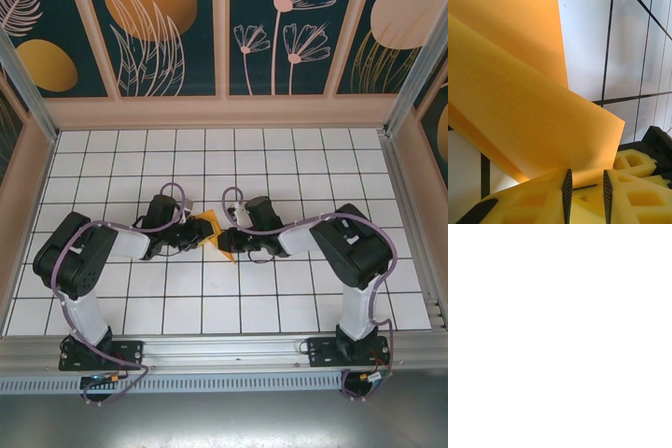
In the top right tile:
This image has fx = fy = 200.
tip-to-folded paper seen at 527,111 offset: left 2 cm, up 4 cm and forward 0 cm
